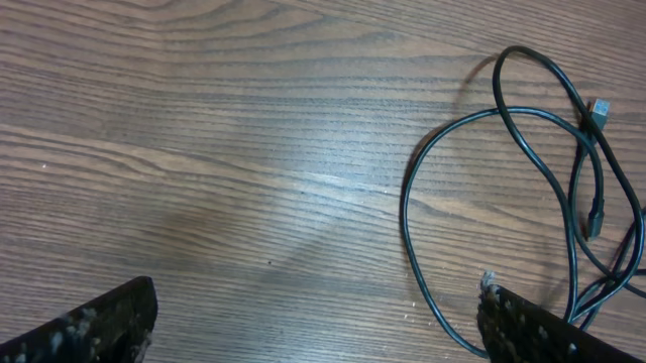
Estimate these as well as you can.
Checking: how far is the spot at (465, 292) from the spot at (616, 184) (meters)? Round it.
0.17
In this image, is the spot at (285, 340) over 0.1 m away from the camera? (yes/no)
yes
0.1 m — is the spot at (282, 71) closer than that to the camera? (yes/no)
no
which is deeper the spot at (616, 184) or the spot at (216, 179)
spot at (616, 184)
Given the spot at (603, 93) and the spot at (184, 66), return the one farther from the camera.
spot at (603, 93)
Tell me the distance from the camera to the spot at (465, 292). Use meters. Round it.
0.25
